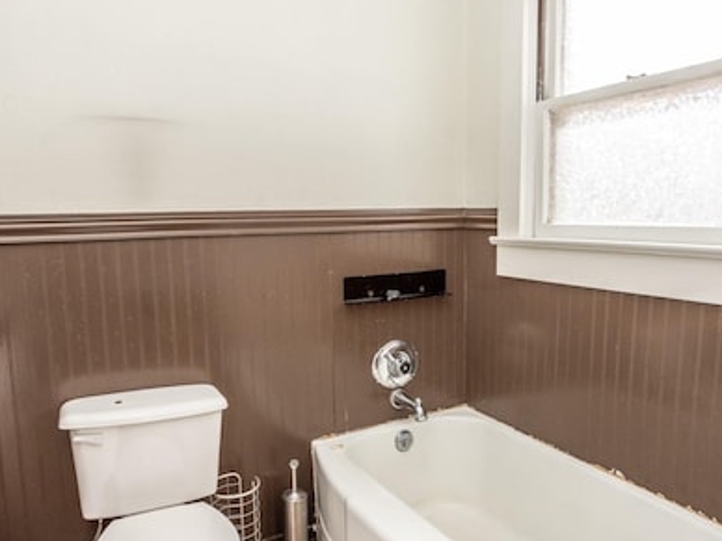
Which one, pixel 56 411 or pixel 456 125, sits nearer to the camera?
pixel 56 411

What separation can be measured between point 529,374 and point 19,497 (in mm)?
1701

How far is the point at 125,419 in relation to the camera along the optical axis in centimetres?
157

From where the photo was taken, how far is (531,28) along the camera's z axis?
6.29 feet

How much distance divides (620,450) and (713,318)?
1.70 ft

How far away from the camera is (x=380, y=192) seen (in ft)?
6.93

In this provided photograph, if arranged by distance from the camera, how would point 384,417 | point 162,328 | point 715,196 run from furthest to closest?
1. point 384,417
2. point 162,328
3. point 715,196

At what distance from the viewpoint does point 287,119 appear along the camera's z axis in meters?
1.92

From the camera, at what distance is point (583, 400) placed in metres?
1.78

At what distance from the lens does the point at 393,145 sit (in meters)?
2.11

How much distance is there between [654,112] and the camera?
1.61m

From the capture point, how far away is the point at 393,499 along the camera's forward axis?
159 centimetres

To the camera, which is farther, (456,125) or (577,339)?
(456,125)

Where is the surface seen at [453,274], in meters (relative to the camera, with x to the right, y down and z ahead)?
(0.38, 0.02, 2.29)

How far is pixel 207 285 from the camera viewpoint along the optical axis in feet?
6.05

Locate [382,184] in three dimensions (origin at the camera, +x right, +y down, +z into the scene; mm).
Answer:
(84, -323, 2112)

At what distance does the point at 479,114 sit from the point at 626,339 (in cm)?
102

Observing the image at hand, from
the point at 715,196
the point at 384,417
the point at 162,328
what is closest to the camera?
the point at 715,196

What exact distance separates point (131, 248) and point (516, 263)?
1305 millimetres

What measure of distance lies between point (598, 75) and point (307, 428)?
1581mm

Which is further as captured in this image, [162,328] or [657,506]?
[162,328]

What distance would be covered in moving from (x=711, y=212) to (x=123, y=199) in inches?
66.6

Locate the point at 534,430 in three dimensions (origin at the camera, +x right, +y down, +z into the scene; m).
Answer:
(0.64, 0.59, 1.98)
